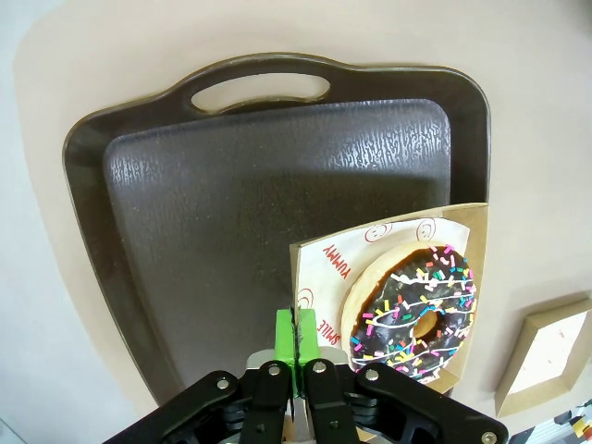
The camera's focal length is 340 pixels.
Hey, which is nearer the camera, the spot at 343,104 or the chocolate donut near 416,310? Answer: Pretty sure it's the chocolate donut near 416,310.
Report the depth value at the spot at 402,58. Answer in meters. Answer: Estimated at 0.195 m.
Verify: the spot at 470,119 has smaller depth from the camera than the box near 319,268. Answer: no
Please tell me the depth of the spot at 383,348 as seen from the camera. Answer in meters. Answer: Close to 0.166 m.
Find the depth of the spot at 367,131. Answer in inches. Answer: Roughly 8.3 in.
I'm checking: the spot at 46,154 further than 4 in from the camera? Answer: yes
